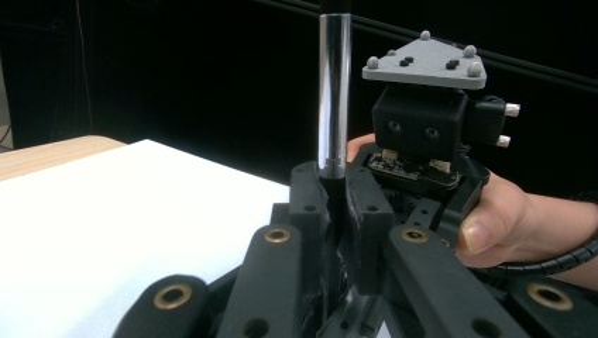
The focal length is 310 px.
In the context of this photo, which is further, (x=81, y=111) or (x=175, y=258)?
(x=81, y=111)

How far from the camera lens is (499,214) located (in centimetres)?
18.7

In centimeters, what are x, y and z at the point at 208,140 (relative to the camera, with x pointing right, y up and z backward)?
(-35.0, 11.2, -117.3)

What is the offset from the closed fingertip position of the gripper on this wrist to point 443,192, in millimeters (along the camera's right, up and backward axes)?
(64, -4, -42)

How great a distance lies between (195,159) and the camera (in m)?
0.50

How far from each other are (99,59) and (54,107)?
248 millimetres

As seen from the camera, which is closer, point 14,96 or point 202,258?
point 202,258

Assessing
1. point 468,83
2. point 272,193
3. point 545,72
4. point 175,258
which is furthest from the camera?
point 545,72

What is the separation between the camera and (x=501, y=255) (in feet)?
0.74

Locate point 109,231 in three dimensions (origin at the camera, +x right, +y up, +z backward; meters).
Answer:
(-0.183, -0.060, -0.292)

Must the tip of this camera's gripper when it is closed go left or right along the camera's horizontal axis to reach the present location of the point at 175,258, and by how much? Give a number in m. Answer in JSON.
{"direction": "left", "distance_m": 0.124}

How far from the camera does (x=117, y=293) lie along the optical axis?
231 millimetres

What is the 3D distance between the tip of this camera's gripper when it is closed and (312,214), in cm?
3.8

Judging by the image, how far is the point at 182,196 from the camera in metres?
0.39

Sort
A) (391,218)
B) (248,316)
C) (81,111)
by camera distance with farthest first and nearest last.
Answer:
1. (81,111)
2. (391,218)
3. (248,316)

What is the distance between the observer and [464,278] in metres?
0.05

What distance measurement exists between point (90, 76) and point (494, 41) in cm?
144.6

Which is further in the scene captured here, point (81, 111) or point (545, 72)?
point (81, 111)

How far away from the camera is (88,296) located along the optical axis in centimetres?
22.2

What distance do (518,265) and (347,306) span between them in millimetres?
212

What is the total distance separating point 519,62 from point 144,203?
1.05m

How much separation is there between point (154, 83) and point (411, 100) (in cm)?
120.5

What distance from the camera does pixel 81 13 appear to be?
42.92 inches

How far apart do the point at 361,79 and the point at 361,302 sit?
3.145 feet

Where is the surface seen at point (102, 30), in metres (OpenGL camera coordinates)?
(-0.749, 0.529, -1.152)

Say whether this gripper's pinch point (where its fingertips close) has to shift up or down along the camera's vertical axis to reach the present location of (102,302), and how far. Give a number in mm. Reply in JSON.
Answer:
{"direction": "down", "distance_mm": 89}

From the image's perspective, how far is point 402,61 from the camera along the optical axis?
6.85 inches
